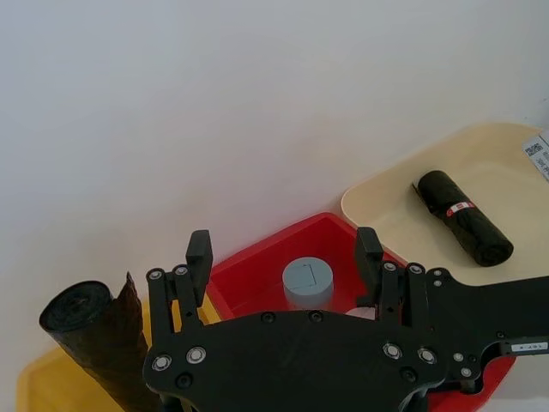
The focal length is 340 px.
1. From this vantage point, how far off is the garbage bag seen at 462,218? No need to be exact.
43 centimeters, roughly.
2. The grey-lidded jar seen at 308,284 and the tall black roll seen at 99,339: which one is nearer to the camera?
The tall black roll is in front.
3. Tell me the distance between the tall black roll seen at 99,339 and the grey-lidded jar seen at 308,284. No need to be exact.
Straight line: 18 centimeters.
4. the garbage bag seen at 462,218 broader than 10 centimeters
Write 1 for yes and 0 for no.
0
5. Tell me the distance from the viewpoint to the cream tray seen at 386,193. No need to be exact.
Estimated at 49 centimeters.
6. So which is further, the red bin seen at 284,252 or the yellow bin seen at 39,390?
The red bin, by depth.
